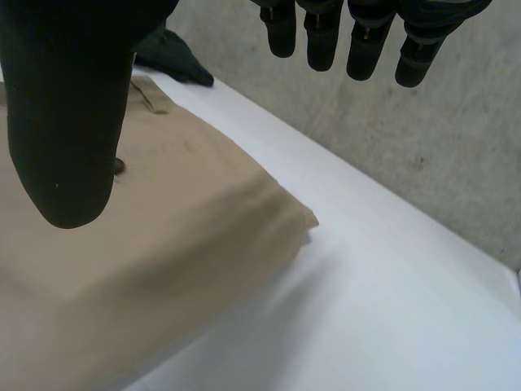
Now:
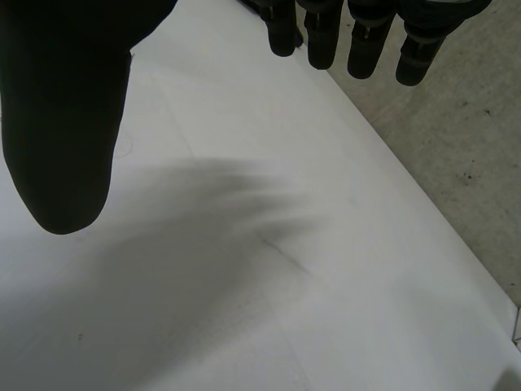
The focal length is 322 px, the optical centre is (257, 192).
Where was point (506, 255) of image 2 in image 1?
[485, 224]
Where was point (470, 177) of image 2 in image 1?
[422, 159]
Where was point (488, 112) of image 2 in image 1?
[414, 92]
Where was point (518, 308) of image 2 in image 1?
[517, 271]
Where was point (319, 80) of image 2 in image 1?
[243, 114]
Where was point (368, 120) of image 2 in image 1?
[306, 134]
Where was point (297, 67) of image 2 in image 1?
[215, 112]
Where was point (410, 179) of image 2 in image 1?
[367, 181]
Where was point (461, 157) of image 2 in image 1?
[406, 143]
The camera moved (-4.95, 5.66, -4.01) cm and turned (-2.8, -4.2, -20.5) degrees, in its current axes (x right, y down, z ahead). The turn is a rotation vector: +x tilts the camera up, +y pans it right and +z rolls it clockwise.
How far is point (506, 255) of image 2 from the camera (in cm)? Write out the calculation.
In image 1: (485, 224)
Lens distortion: small
Corrected for the turn = (485, 224) rotated by (2.8, 4.2, 20.5) degrees = (495, 295)
Shift in y = 295 - 255 = 40 px
Pixels from centre = 295 - 192 = 103 px
Depth = (focal length × move down - pixels from centre × move ahead) / shift = (322 × 5.66 - 103 × (-4.01)) / 40 = (1822.52 - (-413.03)) / 40 = 2235.55 / 40 = 55.9 cm
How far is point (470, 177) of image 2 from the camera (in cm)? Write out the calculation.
In image 1: (422, 159)
Lens distortion: small
Corrected for the turn = (422, 159) rotated by (2.8, 4.2, 20.5) degrees = (457, 209)
Shift in y = 209 - 177 = 32 px
Pixels from centre = 209 - 192 = 17 px
Depth = (focal length × move down - pixels from centre × move ahead) / shift = (322 × 5.66 - 17 × (-4.01)) / 32 = (1822.52 - (-68.17)) / 32 = 1890.69 / 32 = 59.1 cm
